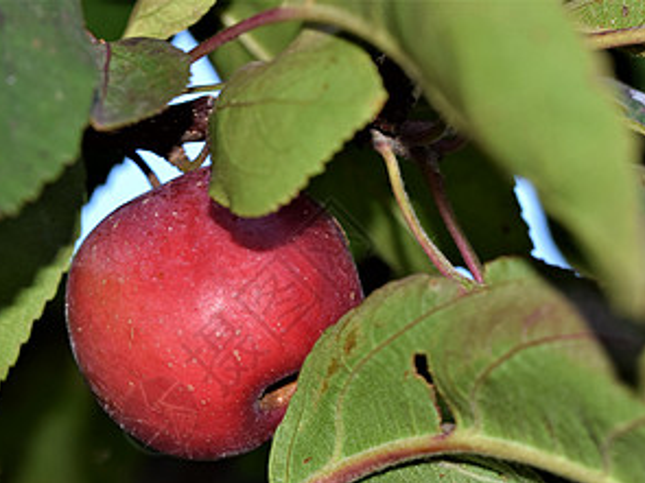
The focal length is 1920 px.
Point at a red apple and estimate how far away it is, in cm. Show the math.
Pixel: (204, 313)
Edges: (95, 392), (333, 219)
Span in pixels = √((333 - 95)² + (392 - 219)²) = 294 px
Real span ≈ 4.9 cm
Distance = focal length × real span / span in pixels = 1920 × 4.9 / 294 = 32.0 cm
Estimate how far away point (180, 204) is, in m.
0.327
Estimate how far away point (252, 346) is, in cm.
31.8
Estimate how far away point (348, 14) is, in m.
0.282
